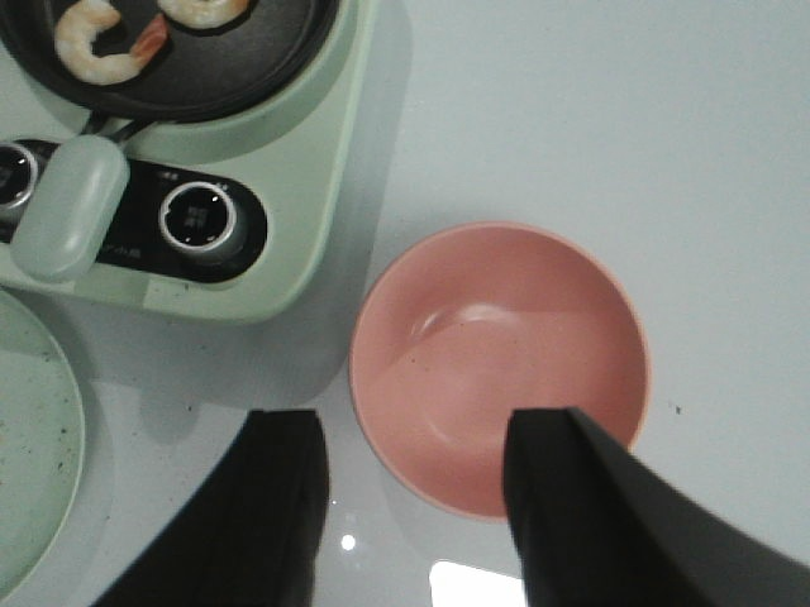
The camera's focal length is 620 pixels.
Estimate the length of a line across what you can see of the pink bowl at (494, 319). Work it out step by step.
Actual size ~ 13.5 cm
Edge pixels: (366, 434), (619, 288)
Apparent size = sqrt((619 - 366)**2 + (434 - 288)**2) = 292 px
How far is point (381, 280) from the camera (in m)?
0.286
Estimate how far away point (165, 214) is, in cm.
26.7
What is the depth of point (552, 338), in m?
0.315
